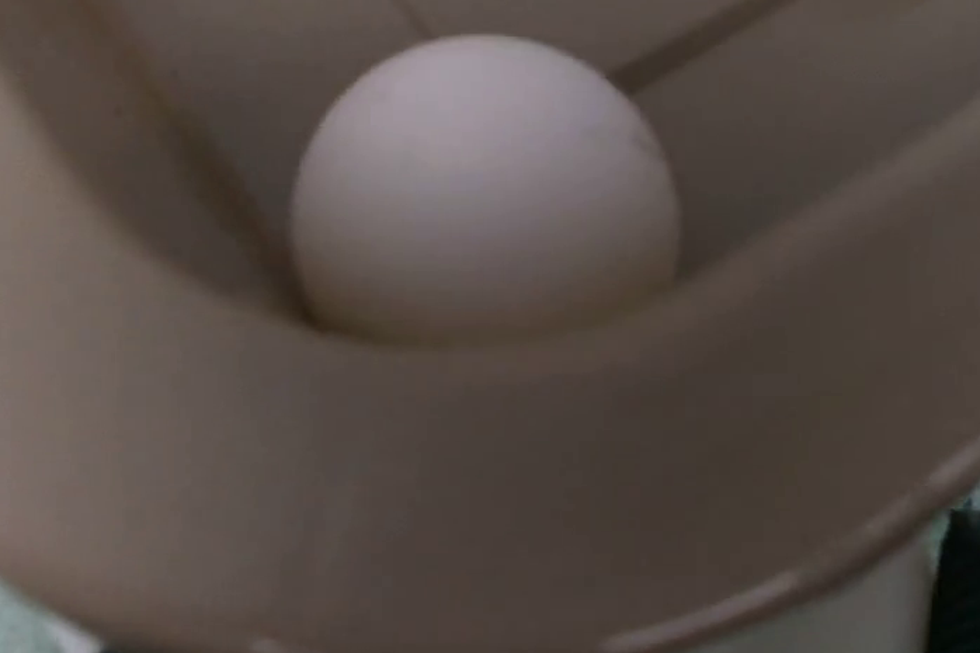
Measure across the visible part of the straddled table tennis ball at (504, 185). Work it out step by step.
Real span ≈ 3.8 cm
Edges: (293, 208), (667, 169)
Span in pixels = √((667 - 293)² + (208 - 169)²) = 376 px
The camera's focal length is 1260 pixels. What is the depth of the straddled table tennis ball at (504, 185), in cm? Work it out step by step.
Depth = focal length × real span / span in pixels = 1260 × 3.8 / 376 = 12.7 cm
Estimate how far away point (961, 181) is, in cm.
6.4
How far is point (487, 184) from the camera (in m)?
0.12
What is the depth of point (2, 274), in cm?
5.5
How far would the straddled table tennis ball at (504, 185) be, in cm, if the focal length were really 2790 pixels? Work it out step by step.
Depth = focal length × real span / span in pixels = 2790 × 3.8 / 376 = 28.2 cm
